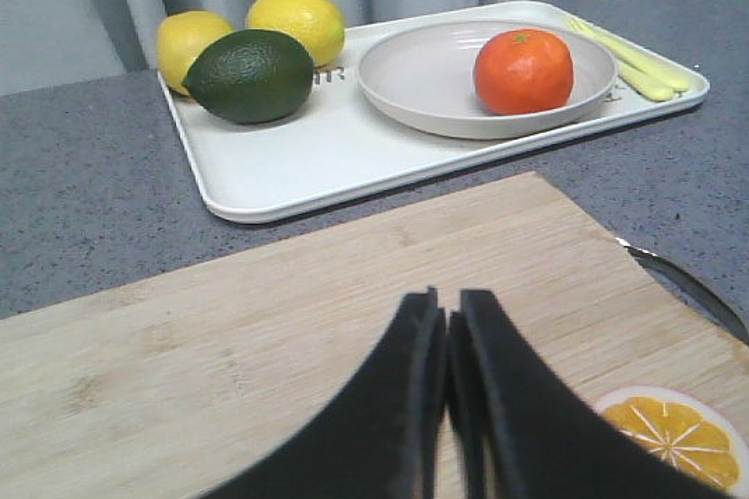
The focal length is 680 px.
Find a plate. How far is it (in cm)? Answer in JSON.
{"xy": [415, 74], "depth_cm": 57.3}
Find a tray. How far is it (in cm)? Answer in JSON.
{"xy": [338, 151], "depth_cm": 46.1}
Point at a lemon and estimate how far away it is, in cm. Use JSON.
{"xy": [295, 11], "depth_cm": 54.3}
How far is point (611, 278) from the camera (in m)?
0.326
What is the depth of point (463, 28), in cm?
60.9
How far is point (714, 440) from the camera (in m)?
0.245
